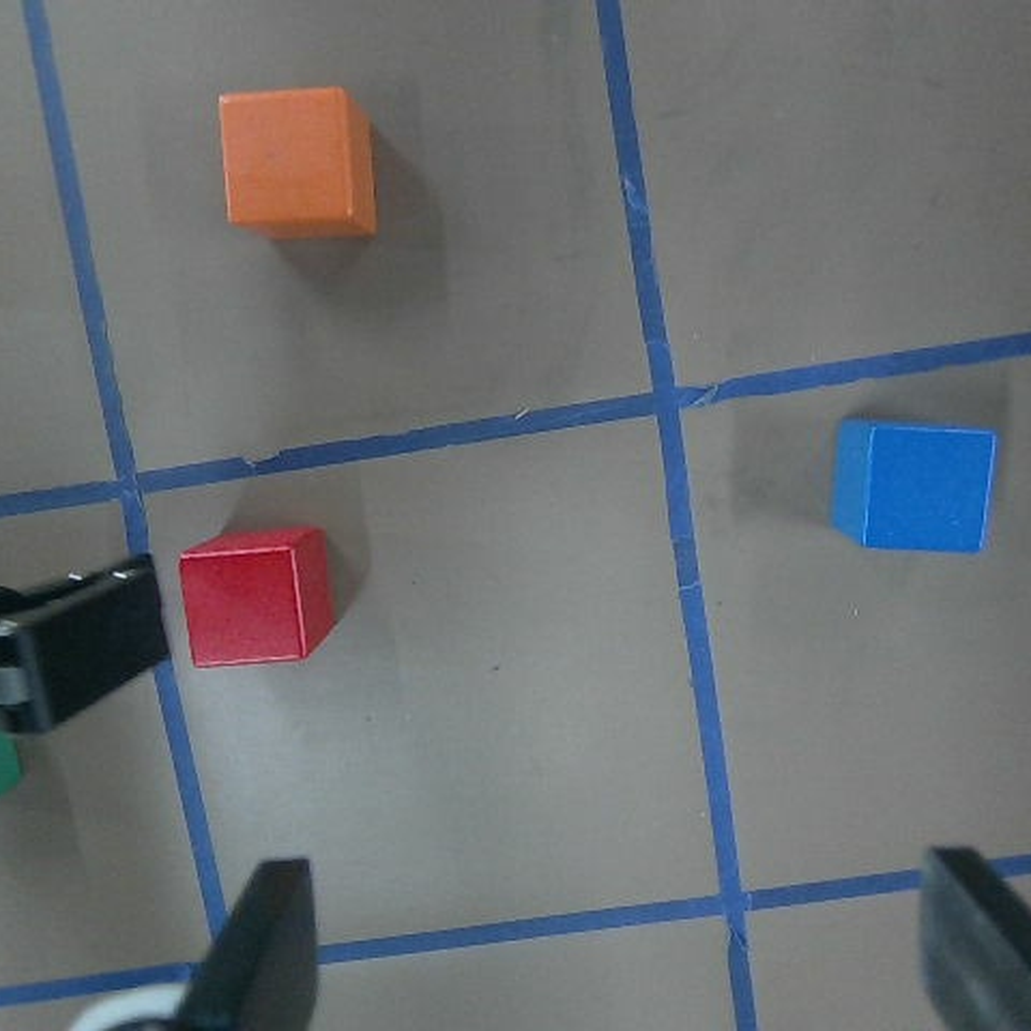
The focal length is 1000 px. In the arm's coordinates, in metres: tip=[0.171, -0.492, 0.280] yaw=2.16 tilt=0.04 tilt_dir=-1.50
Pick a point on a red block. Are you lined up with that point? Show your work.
Red block: pixel (258, 596)
Spot straight below the gripper: (589, 584)
Offset right in the image ≈ -0.135 m
Offset up in the image ≈ 0.005 m
Image right, in the arm's axes = (cos(yaw), sin(yaw)) = (cos(2.16), sin(2.16)) = (-0.556, 0.831)
Image up, in the arm's axes = (-sin(yaw), cos(yaw)) = (-0.831, -0.556)
Move = offset right × image right + offset up × image up = -0.135 × (-0.556, 0.831) + 0.005 × (-0.831, -0.556) = (0.071, -0.115) m
Target = tip + move = (0.171, -0.492) + (0.071, -0.115) = (0.242, -0.607) m
Distance to move = √(0.071² + (-0.115)²) = 0.135 m
Lined up (within 0.02 m)? 0.135 ≥ 0.02, so no
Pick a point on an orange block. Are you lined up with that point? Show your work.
Orange block: pixel (297, 144)
Spot straight below the gripper: (589, 584)
Offset right in the image ≈ -0.109 m
Offset up in the image ≈ 0.180 m
Image right, in the arm's axes = (cos(yaw), sin(yaw)) = (cos(2.16), sin(2.16)) = (-0.556, 0.831)
Image up, in the arm's axes = (-sin(yaw), cos(yaw)) = (-0.831, -0.556)
Move = offset right × image right + offset up × image up = -0.109 × (-0.556, 0.831) + 0.180 × (-0.831, -0.556) = (-0.089, -0.191) m
Target = tip + move = (0.171, -0.492) + (-0.089, -0.191) = (0.082, -0.683) m
Distance to move = √((-0.089)² + (-0.191)²) = 0.211 m
Lined up (within 0.02 m)? 0.211 ≥ 0.02, so no
